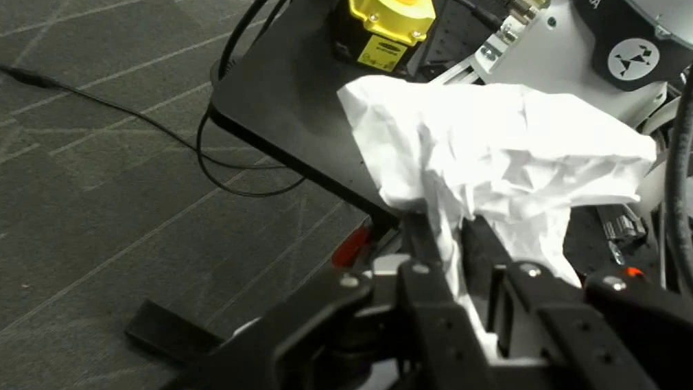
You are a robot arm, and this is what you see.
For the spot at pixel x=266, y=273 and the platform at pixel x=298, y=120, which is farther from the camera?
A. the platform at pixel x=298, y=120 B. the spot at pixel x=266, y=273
B
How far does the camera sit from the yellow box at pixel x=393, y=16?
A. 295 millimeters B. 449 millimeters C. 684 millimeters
B
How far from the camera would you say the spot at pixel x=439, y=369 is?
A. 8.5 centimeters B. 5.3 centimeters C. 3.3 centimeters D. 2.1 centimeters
A
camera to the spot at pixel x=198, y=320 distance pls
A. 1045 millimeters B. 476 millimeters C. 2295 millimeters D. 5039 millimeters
A
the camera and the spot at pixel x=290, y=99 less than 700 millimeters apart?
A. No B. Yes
B
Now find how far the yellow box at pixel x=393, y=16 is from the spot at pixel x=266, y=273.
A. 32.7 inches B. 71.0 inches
A
